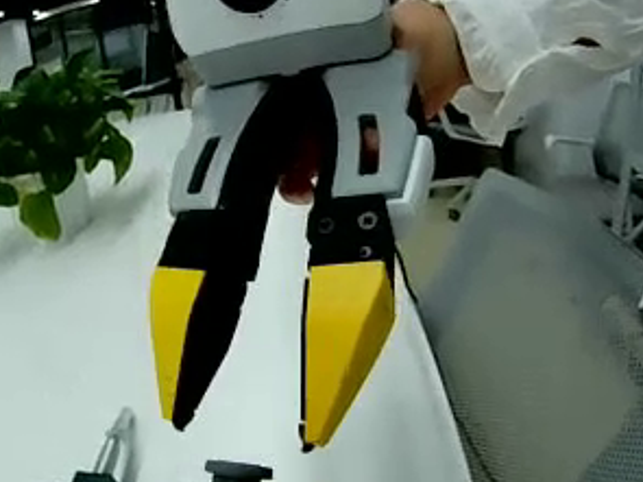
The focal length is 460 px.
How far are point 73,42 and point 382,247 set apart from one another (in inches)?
237.70

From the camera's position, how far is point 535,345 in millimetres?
313

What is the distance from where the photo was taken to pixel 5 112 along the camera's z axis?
554 millimetres

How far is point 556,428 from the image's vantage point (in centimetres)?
26.8

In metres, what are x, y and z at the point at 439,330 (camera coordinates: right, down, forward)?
(0.114, 0.081, 0.425)

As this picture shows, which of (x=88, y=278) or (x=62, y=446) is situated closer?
(x=62, y=446)

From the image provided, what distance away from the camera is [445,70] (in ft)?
0.72

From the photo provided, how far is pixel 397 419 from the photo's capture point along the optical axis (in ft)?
1.15

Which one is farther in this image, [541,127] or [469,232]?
[541,127]

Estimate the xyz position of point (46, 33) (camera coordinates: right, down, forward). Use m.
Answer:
(-3.245, -2.772, 4.645)

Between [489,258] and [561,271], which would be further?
[489,258]

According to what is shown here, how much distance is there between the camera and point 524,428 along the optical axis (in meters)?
0.29

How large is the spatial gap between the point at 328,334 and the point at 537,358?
25.1cm

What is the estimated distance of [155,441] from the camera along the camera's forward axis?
0.32 meters

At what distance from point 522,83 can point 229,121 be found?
6.58 inches

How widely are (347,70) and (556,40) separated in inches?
5.89

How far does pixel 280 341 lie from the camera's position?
1.470 feet

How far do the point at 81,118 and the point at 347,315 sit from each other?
0.66 meters

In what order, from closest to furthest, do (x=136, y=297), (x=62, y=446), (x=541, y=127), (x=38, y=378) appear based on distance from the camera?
1. (x=62, y=446)
2. (x=38, y=378)
3. (x=136, y=297)
4. (x=541, y=127)

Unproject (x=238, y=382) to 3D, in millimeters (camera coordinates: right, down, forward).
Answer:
(-72, 126, 392)

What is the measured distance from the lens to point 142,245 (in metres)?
0.66

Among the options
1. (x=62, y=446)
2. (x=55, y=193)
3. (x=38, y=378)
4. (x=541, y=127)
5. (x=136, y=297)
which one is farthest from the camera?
(x=541, y=127)

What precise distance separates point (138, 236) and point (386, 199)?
0.63 metres
